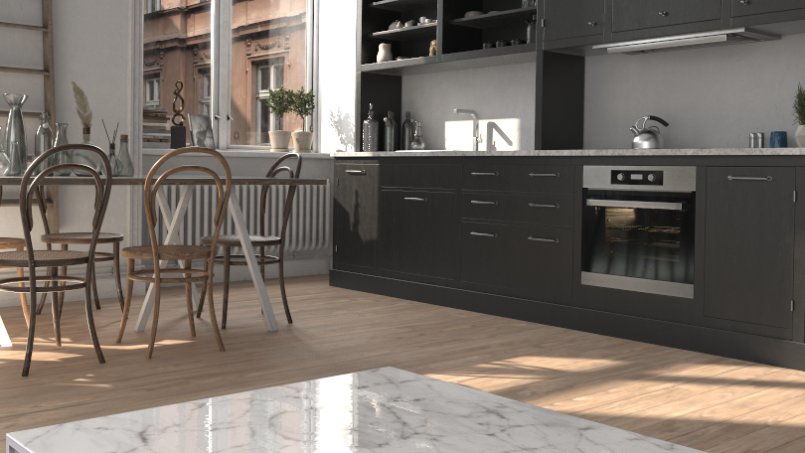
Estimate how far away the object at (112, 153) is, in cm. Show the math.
Edge pixels: (102, 119), (113, 175)
Actual size ~ 28.6 cm
Size in pixels = sqrt((113 - 102)**2 + (175 - 119)**2) = 57 px
Focal length ~ 880 px
Distance from the camera = focal length * actual size / size in pixels = 880 * 28.6 / 57 = 441.5 cm
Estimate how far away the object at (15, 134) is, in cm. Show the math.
Edge pixels: (15, 93), (15, 175)
Actual size ~ 38.8 cm
Size in pixels = 175 - 93 = 82 px
Distance from the camera = focal length * actual size / size in pixels = 880 * 38.8 / 82 = 416.4 cm
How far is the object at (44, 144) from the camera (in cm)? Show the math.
Edge pixels: (42, 112), (44, 169)
Actual size ~ 27.3 cm
Size in pixels = sqrt((44 - 42)**2 + (169 - 112)**2) = 57 px
Distance from the camera = focal length * actual size / size in pixels = 880 * 27.3 / 57 = 421.5 cm
